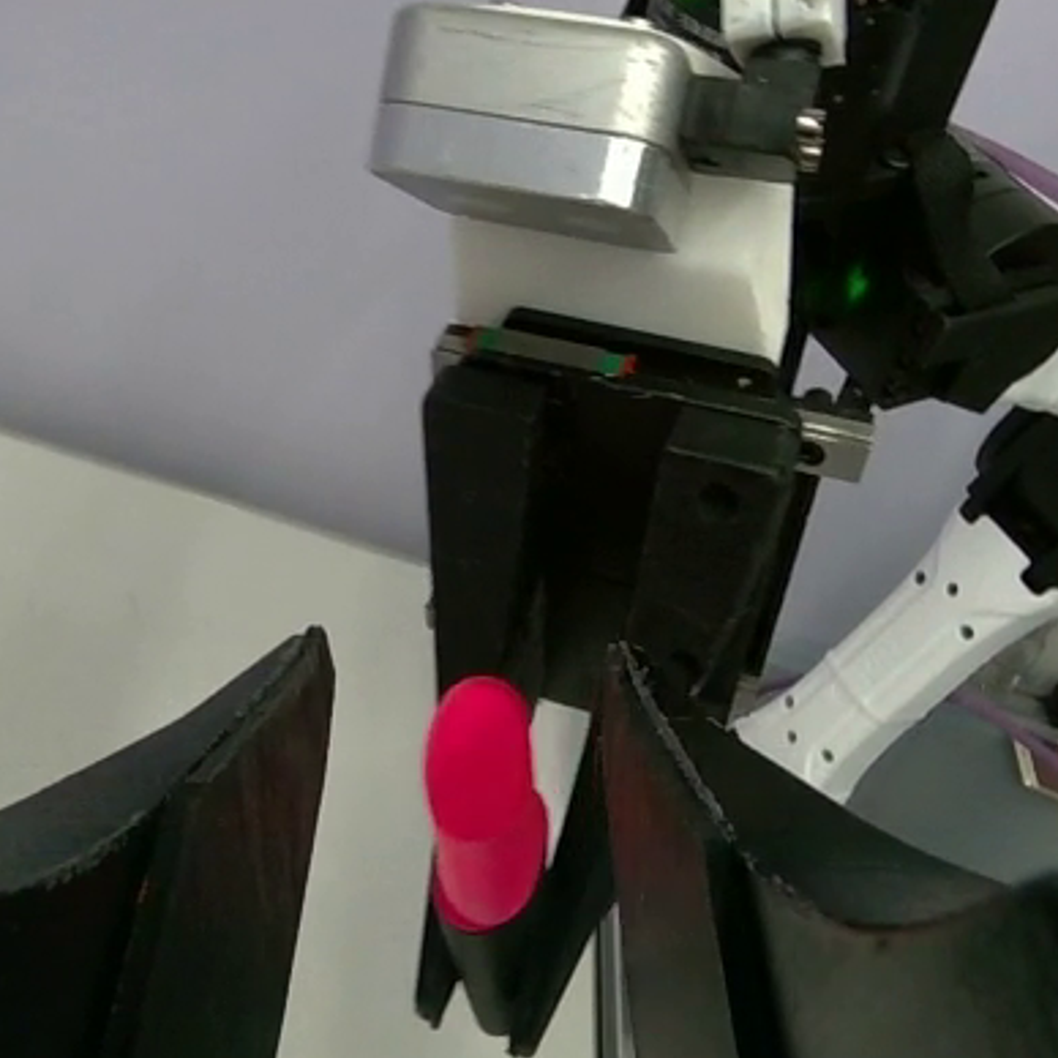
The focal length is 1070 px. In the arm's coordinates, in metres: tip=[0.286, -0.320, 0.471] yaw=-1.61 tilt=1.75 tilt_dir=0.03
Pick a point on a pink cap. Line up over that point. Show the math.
Pink cap: pixel (489, 811)
Where the gripper would land: (442, 711)
Offset right in the image ≈ 0.009 m
Offset up in the image ≈ -0.012 m
Image right, in the arm's axes = (cos(yaw), sin(yaw)) = (cos(-1.61), sin(-1.61)) = (-0.039, -0.999)
Image up, in the arm's axes = (-sin(yaw), cos(yaw)) = (0.999, -0.039)
Move = offset right × image right + offset up × image up = 0.009 × (-0.039, -0.999) + (-0.012) × (0.999, -0.039) = (-0.012, -0.009) m
New position = tip + move = (0.286, -0.320) + (-0.012, -0.009) = (0.274, -0.329) m
Distance to move = √((-0.012)² + (-0.009)²) = 0.015 m
Lined up to begin with (within 0.02 m)? 0.015 < 0.02, so yes
